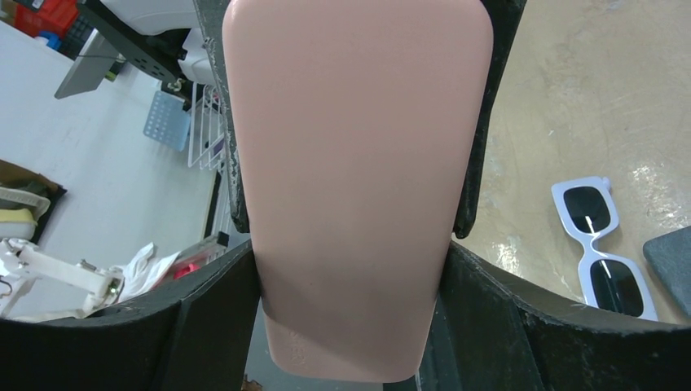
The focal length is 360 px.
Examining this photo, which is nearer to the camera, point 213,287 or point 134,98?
point 213,287

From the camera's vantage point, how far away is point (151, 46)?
382mm

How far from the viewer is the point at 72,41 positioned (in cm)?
239.0

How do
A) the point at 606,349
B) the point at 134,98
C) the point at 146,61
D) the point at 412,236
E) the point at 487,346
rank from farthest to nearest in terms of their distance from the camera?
the point at 134,98 > the point at 146,61 > the point at 412,236 > the point at 487,346 > the point at 606,349

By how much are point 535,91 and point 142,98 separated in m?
2.823

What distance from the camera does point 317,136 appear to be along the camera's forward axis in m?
0.098

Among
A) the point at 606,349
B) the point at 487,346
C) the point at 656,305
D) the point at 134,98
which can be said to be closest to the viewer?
the point at 606,349

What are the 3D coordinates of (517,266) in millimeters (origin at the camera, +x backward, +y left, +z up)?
(-372, -175, -70)

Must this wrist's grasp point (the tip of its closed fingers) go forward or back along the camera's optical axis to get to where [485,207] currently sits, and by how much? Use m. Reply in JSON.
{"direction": "forward", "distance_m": 0.276}

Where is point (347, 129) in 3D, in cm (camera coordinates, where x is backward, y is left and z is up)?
(-9.7, 0.1, 1.9)

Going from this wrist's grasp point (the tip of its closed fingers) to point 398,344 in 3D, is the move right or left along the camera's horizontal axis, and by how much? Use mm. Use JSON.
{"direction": "right", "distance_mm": 19}

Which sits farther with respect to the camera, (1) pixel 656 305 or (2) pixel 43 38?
(2) pixel 43 38

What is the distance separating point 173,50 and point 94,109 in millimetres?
2449

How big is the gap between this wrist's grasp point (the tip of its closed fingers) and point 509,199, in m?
0.318

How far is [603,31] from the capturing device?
1.340ft

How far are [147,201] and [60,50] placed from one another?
3.876 ft

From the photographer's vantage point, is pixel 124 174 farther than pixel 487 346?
Yes

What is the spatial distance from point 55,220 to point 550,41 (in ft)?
7.884

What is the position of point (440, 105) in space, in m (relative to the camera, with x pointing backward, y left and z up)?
(-0.094, -0.023, 0.025)

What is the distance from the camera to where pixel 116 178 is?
220.7 cm

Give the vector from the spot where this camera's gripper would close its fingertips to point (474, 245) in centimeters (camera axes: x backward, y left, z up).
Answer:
(-26.6, -14.6, -2.7)

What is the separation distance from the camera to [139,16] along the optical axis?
33.7 cm

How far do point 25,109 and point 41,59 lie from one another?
1.305 ft

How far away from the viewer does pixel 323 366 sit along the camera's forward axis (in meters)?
0.139

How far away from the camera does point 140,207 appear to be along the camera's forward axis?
223.3cm

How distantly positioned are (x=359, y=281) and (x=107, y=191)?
2516 mm

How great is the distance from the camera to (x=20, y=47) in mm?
2141
